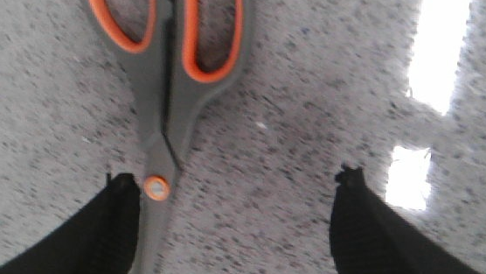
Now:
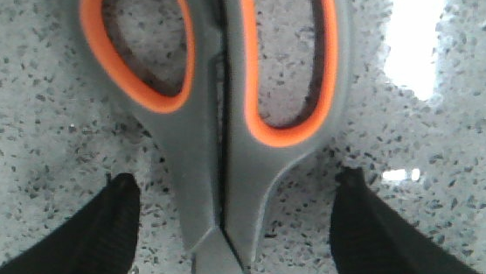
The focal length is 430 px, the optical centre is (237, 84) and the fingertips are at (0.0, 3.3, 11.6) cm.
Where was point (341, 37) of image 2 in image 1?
[244, 12]
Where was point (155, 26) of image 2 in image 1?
out of view
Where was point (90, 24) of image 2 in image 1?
out of view
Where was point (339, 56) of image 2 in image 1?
[243, 24]
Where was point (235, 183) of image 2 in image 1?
[174, 105]
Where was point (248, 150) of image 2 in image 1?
[183, 82]
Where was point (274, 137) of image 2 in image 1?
[201, 76]
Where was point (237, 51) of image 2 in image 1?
[181, 16]
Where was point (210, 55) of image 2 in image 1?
[164, 17]
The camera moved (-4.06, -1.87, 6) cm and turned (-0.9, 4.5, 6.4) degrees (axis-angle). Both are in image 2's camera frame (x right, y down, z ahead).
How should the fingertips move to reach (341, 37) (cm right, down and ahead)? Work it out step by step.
In image 1: (244, 12)
Lens distortion: small
Corrected for the turn = (244, 12) rotated by (0.9, -4.5, -6.4) degrees = (202, 6)
Parallax in x = 202 - 341 = -139 px
Pixels from centre = 202 - 237 = -35 px
Depth = (focal length * move right - pixels from centre * move ahead) / parallax = (430 * (-4.06) - (-35) * 6) / (-139) = (-1745.8 - (-210)) / (-139) = -1535.8 / (-139) = 11.0 cm
Right of the camera = (x - centre x) * depth / focal length = (341 - 237) * 11.0 / 430 = 2.7 cm
Down from the camera = (y - centre y) * depth / focal length = (37 - 84) * 11.0 / 430 = -1.2 cm
Offset = (right, down, depth) - fingertips = (2.7, -1.2, 11.0) - (0.0, 3.3, 11.6) = (2.7, -4.5, -0.6) cm
Between the fingers? no
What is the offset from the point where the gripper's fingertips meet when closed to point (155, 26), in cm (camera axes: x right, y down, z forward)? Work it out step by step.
In image 1: out of view, so can't triangulate
Depth by eye ≈ 12.8 cm
Right of the camera = (x - centre x) * depth / focal length = (155 - 237) * 12.8 / 430 = -2.4 cm
Down from the camera = (y - centre y) * depth / focal length = (26 - 84) * 12.8 / 430 = -1.7 cm
Offset = (right, down, depth) - fingertips = (-2.4, -1.7, 12.8) - (0.0, 3.3, 11.6) = (-2.4, -5.0, 1.2) cm
Between the fingers? no
